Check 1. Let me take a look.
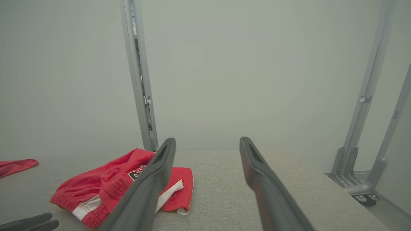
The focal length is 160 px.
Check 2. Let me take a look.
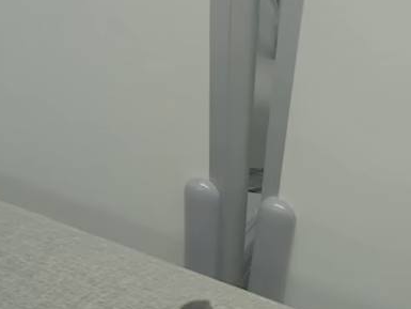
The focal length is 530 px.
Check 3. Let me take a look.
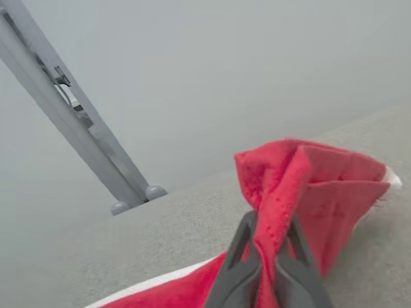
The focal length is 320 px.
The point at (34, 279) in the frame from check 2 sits 25cm from the camera.
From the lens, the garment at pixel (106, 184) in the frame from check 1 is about 25cm away.
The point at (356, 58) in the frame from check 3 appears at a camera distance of 56cm.
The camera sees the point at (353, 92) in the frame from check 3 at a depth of 58cm.
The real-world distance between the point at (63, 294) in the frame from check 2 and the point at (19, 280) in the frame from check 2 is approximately 2cm.
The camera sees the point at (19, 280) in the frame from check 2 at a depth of 25cm.
